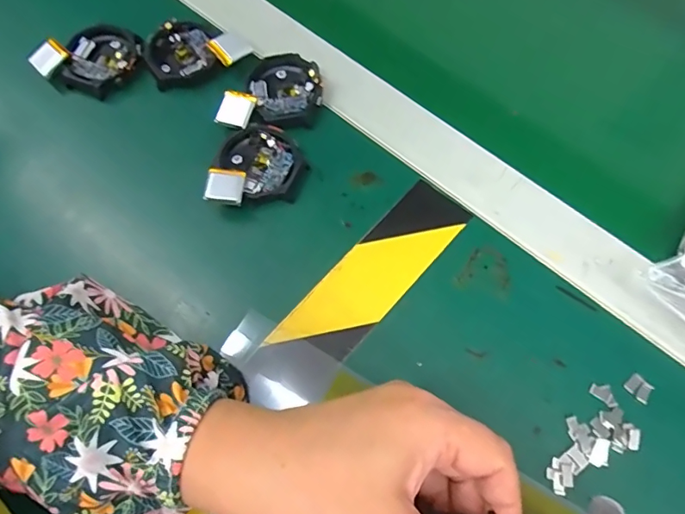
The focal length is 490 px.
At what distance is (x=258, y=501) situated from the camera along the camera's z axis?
0.561 ft

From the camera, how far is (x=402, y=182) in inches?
11.92

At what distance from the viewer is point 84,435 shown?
0.17m

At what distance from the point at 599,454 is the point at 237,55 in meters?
0.32

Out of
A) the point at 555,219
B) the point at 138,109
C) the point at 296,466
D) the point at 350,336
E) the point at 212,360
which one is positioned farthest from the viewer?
the point at 138,109

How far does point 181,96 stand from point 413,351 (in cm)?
22.7

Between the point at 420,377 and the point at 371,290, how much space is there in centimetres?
5.4

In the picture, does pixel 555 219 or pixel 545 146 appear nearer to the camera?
pixel 555 219

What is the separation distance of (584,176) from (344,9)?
0.54 metres

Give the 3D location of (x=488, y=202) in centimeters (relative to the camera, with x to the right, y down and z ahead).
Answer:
(8.7, -3.3, 29.7)

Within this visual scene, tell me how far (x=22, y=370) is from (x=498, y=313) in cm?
22.8

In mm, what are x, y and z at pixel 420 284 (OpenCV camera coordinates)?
(44, 16, 278)

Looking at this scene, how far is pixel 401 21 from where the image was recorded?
0.77 metres

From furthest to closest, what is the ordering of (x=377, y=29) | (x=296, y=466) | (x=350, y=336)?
1. (x=377, y=29)
2. (x=350, y=336)
3. (x=296, y=466)

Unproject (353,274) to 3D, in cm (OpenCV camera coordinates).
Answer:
(0.6, 1.0, 28.0)

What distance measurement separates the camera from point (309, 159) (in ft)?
1.00

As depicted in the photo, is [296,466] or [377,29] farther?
[377,29]

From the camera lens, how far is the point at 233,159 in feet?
0.99

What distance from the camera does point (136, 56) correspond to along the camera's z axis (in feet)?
1.08

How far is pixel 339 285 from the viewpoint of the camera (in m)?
0.28

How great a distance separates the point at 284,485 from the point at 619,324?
0.20m

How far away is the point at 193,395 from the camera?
0.19 meters
